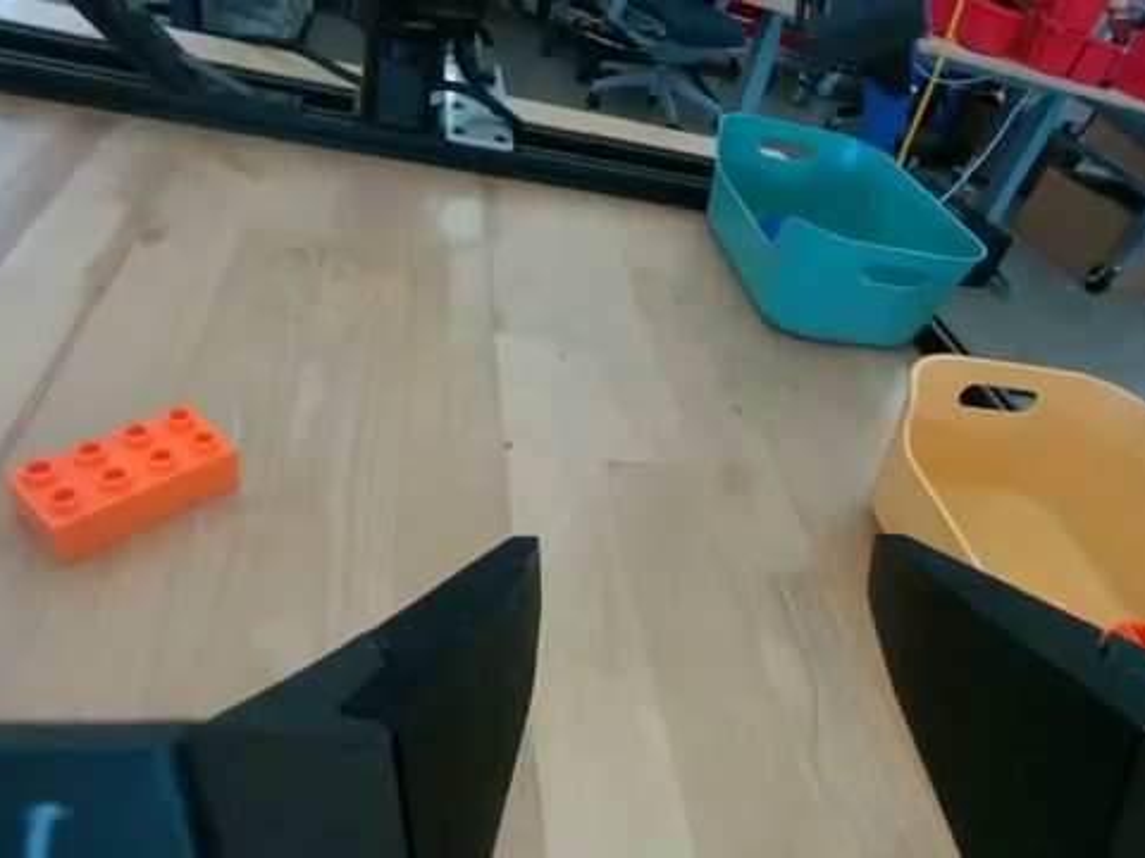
### Jaw opening for the orange-red block at <94, 492>, in centimeters? No need to be exact.
Something like 4 cm.

